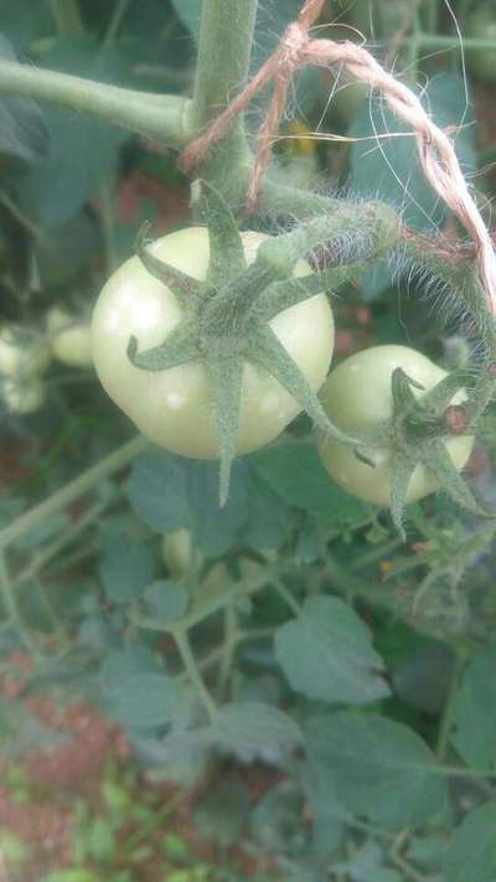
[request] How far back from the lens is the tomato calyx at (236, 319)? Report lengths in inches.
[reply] It's 12 in away.
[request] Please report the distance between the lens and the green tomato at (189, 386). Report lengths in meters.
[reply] Maybe 0.31 m.
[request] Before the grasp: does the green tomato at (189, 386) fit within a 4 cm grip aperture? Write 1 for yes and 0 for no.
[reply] 0
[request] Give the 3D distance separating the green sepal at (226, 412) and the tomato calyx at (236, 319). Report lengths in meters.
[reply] The distance is about 0.02 m.
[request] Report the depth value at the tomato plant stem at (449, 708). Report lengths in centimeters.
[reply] Its depth is about 52 cm.
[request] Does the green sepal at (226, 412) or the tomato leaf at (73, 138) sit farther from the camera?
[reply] The farther one is the tomato leaf.
